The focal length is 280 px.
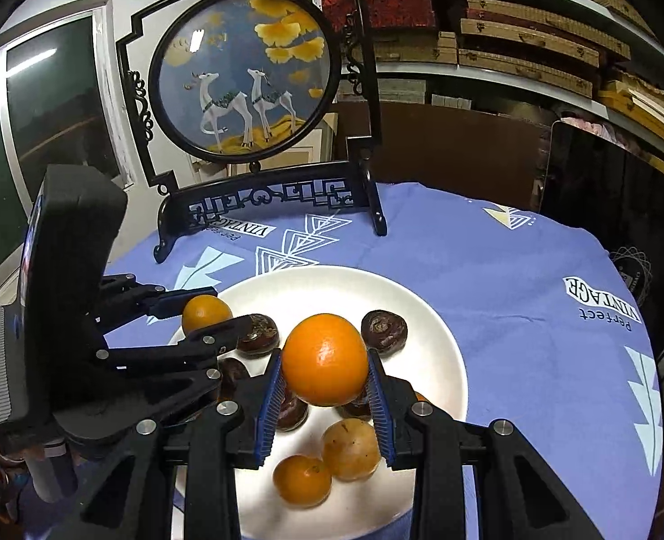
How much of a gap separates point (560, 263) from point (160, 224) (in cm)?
64.3

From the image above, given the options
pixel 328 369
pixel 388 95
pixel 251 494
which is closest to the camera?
pixel 328 369

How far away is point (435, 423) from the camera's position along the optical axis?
68mm

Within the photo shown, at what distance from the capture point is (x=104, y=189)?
56 mm

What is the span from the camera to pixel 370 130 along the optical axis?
0.390 meters

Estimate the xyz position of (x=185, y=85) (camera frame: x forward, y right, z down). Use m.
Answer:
(0.318, -0.226, -0.295)

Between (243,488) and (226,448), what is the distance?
13.9 centimetres

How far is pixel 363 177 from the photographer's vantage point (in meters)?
0.414

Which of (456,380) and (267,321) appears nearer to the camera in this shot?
(456,380)

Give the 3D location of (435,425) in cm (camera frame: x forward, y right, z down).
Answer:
(6.7, 3.0, 4.4)

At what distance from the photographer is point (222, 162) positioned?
400mm

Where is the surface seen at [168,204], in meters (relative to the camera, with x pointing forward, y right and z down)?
(0.419, -0.287, -0.120)

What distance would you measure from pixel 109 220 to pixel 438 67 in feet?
3.681

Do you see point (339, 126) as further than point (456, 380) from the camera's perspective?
Yes

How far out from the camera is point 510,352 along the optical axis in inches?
8.54

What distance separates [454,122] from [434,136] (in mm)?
105

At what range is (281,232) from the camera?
1.435ft

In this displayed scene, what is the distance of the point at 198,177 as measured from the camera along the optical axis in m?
1.340

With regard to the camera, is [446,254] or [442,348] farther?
[446,254]

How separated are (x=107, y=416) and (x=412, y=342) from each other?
0.224 m

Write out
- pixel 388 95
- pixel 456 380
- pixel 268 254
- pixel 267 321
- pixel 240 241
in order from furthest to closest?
1. pixel 388 95
2. pixel 240 241
3. pixel 268 254
4. pixel 267 321
5. pixel 456 380

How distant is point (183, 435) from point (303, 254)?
1.064ft

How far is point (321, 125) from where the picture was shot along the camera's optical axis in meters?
1.066
